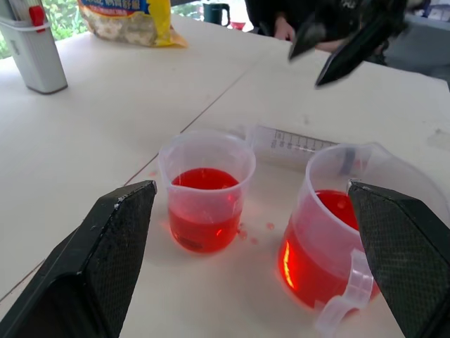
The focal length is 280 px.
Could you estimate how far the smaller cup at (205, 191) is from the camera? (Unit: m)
0.195 m
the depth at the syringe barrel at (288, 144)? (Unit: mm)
340 mm
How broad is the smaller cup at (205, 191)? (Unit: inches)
2.5 in
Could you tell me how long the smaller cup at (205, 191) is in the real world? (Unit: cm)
10.5 cm
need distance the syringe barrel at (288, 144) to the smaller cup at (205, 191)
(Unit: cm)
17.7 cm
